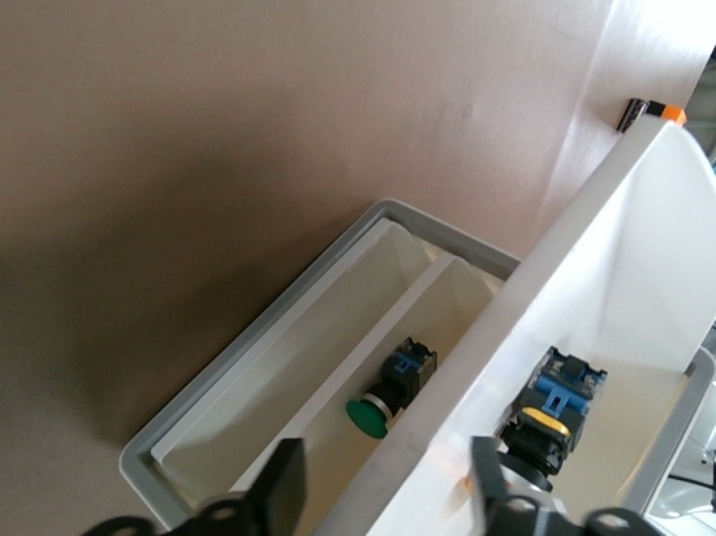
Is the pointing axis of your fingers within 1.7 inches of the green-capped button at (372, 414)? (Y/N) N.
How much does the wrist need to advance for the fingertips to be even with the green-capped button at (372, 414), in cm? 20.4 centimeters.
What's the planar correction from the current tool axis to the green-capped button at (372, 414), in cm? Left 2.5 centimeters, down 6.1 centimeters.
